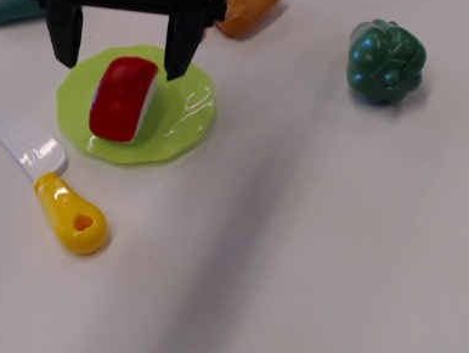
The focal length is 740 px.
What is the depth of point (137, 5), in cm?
37.6
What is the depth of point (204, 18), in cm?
36.8
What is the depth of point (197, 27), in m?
0.371
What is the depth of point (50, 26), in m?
0.378
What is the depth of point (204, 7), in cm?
36.5
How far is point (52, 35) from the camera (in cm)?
38.4
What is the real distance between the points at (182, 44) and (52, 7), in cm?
6.9
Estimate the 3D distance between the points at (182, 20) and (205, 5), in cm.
1.3
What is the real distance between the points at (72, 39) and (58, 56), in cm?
1.6
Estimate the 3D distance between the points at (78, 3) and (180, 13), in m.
0.051
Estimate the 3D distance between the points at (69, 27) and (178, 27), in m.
0.055
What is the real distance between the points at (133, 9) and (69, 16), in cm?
3.3
